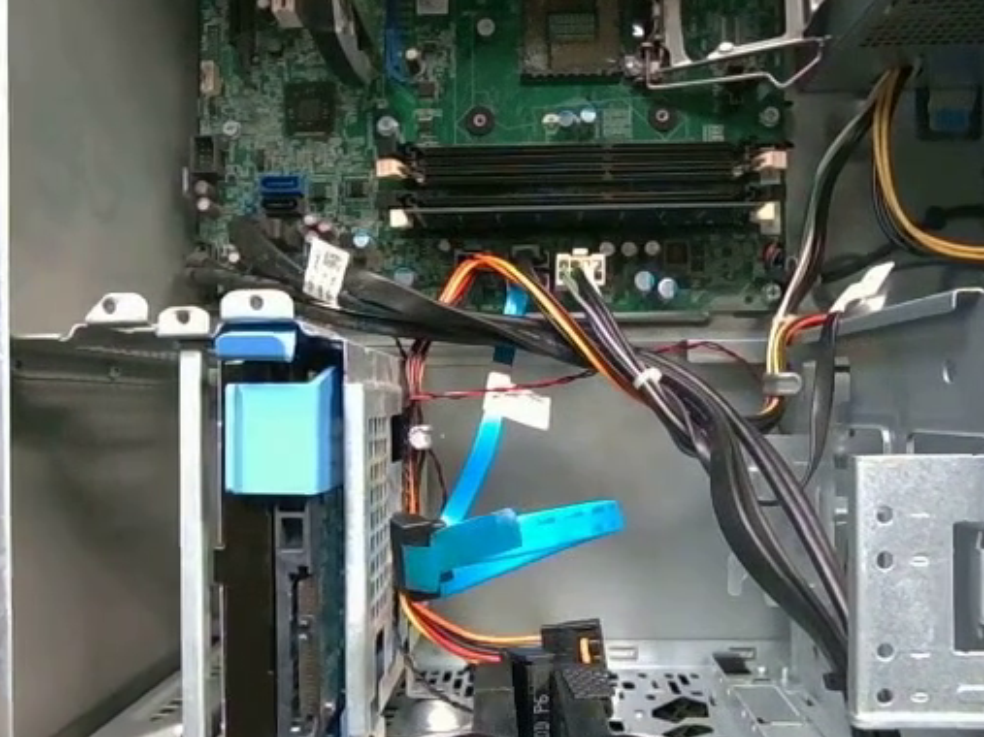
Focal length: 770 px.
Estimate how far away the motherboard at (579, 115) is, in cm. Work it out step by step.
True span ≈ 24.3 cm
Endpoints: (201, 103), (787, 122)
Apparent span = √((787 − 201)² + (122 − 103)²) = 586 px
Depth = focal length × true span ÷ apparent span = 770 × 24.3 ÷ 586 = 31.9 cm
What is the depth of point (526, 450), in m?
0.336
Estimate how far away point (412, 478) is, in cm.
26.2
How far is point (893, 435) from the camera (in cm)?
22.2
